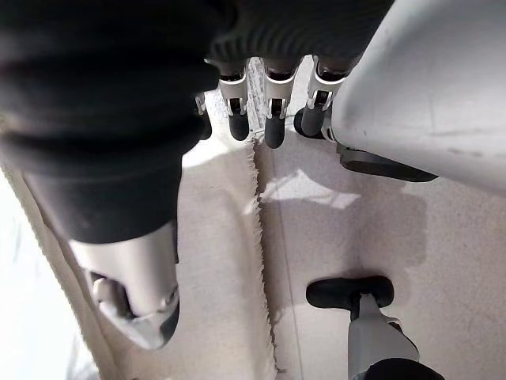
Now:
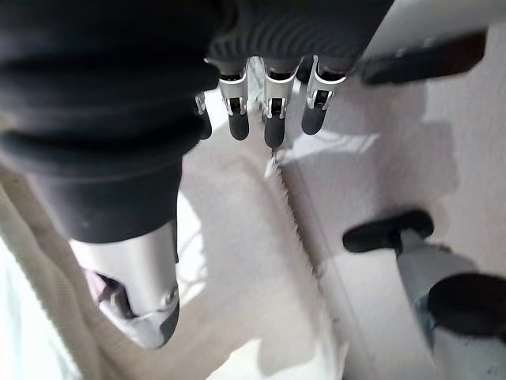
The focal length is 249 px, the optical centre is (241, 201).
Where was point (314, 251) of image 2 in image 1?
[276, 294]
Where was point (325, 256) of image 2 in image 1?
[286, 301]
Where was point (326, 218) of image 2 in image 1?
[295, 264]
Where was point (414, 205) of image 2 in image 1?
[379, 271]
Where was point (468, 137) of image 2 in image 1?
[439, 218]
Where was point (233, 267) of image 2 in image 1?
[188, 300]
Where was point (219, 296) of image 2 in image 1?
hidden
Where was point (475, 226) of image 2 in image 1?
[432, 304]
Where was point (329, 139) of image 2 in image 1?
[313, 190]
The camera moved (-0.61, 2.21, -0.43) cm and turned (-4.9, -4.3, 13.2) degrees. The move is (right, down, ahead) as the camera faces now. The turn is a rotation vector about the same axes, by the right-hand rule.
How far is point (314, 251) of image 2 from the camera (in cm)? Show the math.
In image 1: (276, 294)
Lens distortion: small
Without the rotation = (276, 294) rotated by (4.9, 4.3, -13.2) degrees = (312, 260)
Disparity in y = 260 − 251 = 9 px, too small to triangulate
Depth ≈ 62.2 cm
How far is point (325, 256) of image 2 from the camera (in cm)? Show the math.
In image 1: (286, 301)
Lens distortion: small
Without the rotation = (286, 301) rotated by (4.9, 4.3, -13.2) degrees = (323, 264)
Disparity in y = 264 − 256 = 8 px, too small to triangulate
Depth ≈ 62.6 cm
